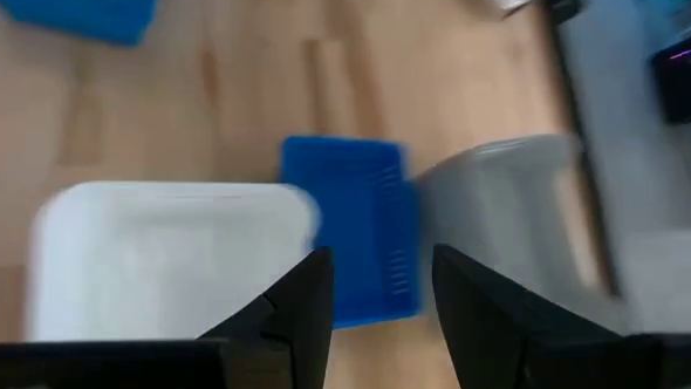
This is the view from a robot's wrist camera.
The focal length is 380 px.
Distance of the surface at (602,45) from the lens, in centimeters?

251.8cm or so.

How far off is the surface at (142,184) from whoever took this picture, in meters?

About 0.218m from the camera.

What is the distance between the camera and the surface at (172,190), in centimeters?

Somewhere near 22.4cm.

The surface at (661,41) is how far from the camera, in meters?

About 2.865m.

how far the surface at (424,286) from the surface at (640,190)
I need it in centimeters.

Estimated: 263.1cm.

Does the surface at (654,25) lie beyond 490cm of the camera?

nope

